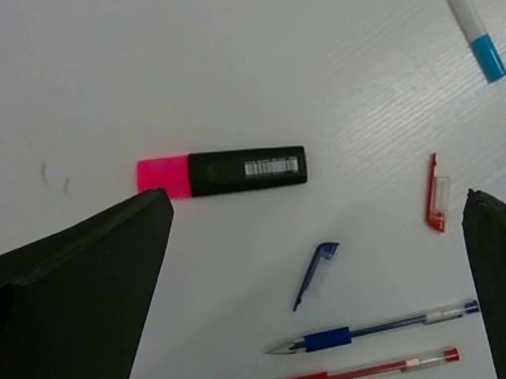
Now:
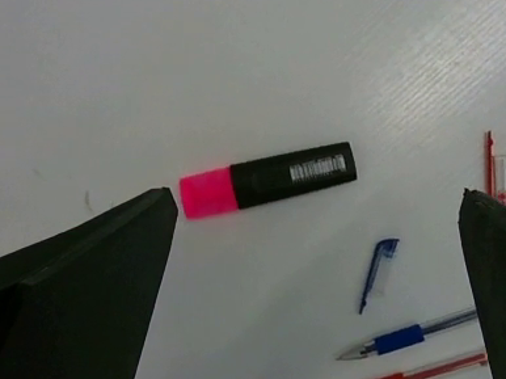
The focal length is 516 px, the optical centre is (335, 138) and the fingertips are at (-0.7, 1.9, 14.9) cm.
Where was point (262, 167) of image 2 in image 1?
[219, 159]
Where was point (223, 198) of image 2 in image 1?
[178, 184]
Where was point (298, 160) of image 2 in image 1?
[254, 157]
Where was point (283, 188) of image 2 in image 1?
[237, 182]
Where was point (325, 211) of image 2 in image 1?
[273, 209]
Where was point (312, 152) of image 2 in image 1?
[268, 152]
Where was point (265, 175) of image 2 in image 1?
[221, 167]
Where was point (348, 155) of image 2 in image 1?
[301, 158]
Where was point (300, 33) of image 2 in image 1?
[272, 41]
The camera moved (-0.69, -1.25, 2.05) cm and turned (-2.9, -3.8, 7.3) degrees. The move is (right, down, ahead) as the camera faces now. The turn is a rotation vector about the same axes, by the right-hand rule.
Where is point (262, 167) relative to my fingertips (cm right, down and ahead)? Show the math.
Match in image 1: (219, 159)
Lens distortion: small
Corrected for the turn = (219, 159) rotated by (2.9, 3.8, -7.3) degrees = (256, 145)
Disparity in y = 145 - 167 = -22 px
Pixels from centre = 145 - 138 = 7 px
Depth = (focal length * move down - pixels from centre * move ahead) / disparity = (516 * (-1.25) - 7 * 2.05) / (-22) = (-645 - 14.35) / (-22) = -659.35 / (-22) = 30.0 cm
Right of the camera = (x - centre x) * depth / focal length = (262 - 335) * 30.0 / 516 = -4.2 cm
Down from the camera = (y - centre y) * depth / focal length = (167 - 138) * 30.0 / 516 = 1.7 cm
From the fingertips = (right, down, depth) - fingertips = (-4.2, 1.7, 30.0) - (-0.7, 1.9, 14.9) = (-3.5, -0.2, 15.1) cm
Between the fingers? no
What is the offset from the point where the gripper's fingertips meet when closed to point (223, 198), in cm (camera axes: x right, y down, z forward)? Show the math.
Match in image 1: (178, 184)
Lens distortion: small
Corrected for the turn = (178, 184) rotated by (2.9, 3.8, -7.3) degrees = (220, 174)
Disparity in y = 174 - 198 = -24 px
Pixels from centre = 174 - 138 = 36 px
Depth = (focal length * move down - pixels from centre * move ahead) / disparity = (516 * (-1.25) - 36 * 2.05) / (-24) = (-645 - 73.8) / (-24) = -718.8 / (-24) = 29.9 cm
Right of the camera = (x - centre x) * depth / focal length = (223 - 335) * 29.9 / 516 = -6.5 cm
Down from the camera = (y - centre y) * depth / focal length = (198 - 138) * 29.9 / 516 = 3.5 cm
From the fingertips = (right, down, depth) - fingertips = (-6.5, 3.5, 29.9) - (-0.7, 1.9, 14.9) = (-5.8, 1.6, 15.0) cm
Between the fingers? no
